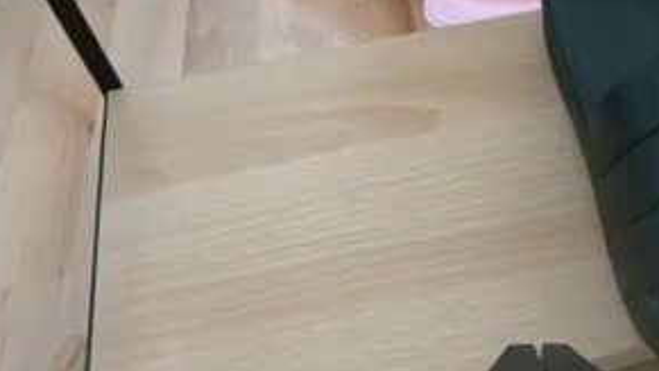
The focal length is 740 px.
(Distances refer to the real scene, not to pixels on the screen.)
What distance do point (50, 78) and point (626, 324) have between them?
0.364 metres

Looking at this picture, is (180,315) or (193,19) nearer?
(180,315)

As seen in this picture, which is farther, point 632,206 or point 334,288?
point 334,288

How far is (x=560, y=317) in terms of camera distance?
24.0cm

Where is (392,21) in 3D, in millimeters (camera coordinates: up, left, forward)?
(98, -40, 452)

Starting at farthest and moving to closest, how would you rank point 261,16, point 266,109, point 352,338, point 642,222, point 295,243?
point 261,16
point 266,109
point 295,243
point 352,338
point 642,222

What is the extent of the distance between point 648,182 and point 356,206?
112 mm

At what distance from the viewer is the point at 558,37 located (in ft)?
1.018

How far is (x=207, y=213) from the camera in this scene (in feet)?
0.992

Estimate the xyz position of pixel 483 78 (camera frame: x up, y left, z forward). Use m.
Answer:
(0.048, -0.069, 0.329)

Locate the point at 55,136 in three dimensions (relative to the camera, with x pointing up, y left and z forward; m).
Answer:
(0.025, 0.143, 0.434)

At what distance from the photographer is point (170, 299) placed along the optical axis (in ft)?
0.910

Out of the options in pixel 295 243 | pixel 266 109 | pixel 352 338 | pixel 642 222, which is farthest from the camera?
pixel 266 109

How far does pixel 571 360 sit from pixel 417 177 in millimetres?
203

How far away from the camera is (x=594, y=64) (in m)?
0.291

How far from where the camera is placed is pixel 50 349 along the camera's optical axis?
0.337m

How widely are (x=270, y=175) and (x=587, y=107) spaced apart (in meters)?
0.130

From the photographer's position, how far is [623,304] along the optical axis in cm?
23.9

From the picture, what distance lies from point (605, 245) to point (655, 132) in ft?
0.159

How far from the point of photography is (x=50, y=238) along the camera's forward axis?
38.2 cm

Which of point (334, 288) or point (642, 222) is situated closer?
point (642, 222)

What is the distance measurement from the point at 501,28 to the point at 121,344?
21.7 centimetres

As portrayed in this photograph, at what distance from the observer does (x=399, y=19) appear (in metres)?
0.453
